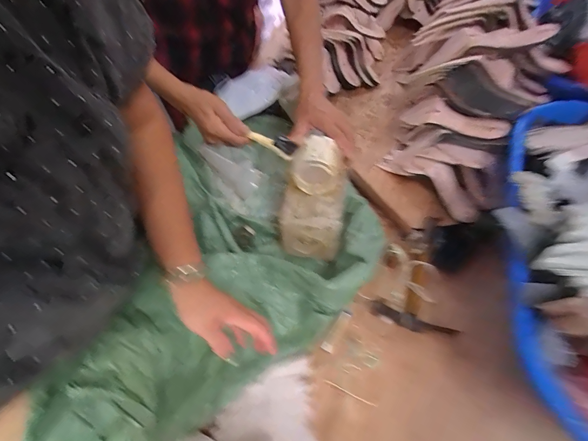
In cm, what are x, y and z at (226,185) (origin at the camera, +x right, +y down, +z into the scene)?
(-14.8, -7.6, 65.9)

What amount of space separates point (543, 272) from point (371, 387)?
0.967 ft

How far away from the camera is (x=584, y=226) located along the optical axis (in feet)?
1.178

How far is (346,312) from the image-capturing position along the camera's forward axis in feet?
1.759

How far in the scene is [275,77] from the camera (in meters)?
0.793

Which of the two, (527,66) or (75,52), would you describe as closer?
(75,52)

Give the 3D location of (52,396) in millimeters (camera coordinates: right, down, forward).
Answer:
(-367, 267, 459)

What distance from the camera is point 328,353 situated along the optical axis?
1.662ft

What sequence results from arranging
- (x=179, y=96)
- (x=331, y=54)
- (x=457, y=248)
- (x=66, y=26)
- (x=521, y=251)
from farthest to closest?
(x=331, y=54)
(x=457, y=248)
(x=179, y=96)
(x=521, y=251)
(x=66, y=26)

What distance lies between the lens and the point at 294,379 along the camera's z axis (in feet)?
1.526

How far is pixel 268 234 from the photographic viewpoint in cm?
60.6

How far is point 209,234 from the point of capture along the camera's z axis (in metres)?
0.577

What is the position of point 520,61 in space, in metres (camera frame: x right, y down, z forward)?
(0.457, -0.320, 0.610)

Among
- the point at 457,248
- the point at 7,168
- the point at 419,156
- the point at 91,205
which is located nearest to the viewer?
the point at 7,168

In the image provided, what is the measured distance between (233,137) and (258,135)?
0.039 meters

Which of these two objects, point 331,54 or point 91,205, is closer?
point 91,205

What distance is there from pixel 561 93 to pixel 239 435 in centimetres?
83.3

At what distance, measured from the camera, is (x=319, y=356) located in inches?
19.84

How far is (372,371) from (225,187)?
1.487 ft

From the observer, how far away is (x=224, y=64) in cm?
78.2

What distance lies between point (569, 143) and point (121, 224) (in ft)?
2.197

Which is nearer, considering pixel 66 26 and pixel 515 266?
pixel 66 26

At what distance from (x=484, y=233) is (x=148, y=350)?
24.02 inches
